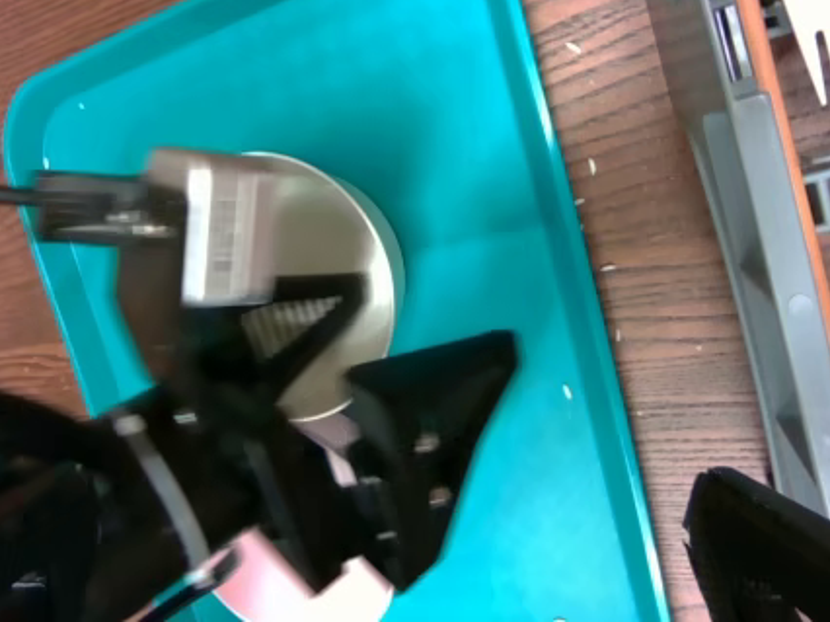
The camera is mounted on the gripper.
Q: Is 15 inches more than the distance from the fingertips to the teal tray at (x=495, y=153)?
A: yes
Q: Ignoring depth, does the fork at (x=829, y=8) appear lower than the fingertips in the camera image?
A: no
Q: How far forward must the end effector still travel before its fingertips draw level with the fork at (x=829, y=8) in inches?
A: 5.4
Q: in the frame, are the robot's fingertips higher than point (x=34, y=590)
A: yes
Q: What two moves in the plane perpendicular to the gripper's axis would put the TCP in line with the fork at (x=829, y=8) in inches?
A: right by 5.2; up by 2.5
